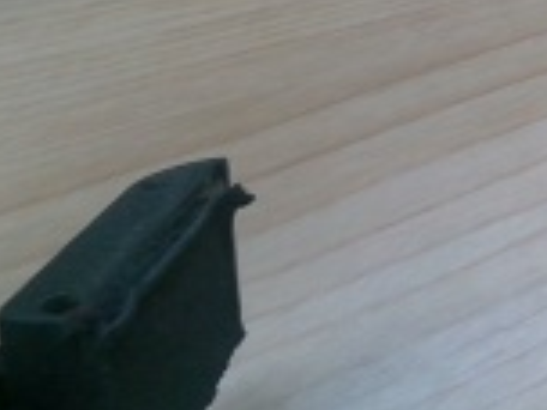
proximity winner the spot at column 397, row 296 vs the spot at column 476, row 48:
spot at column 397, row 296
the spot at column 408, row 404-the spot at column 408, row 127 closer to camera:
spot at column 408, row 404
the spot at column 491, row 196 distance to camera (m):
0.15
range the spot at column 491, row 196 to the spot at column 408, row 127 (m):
0.02
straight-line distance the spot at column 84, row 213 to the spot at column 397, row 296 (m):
0.06
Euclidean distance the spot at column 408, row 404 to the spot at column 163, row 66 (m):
0.09
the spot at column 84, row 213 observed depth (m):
0.15
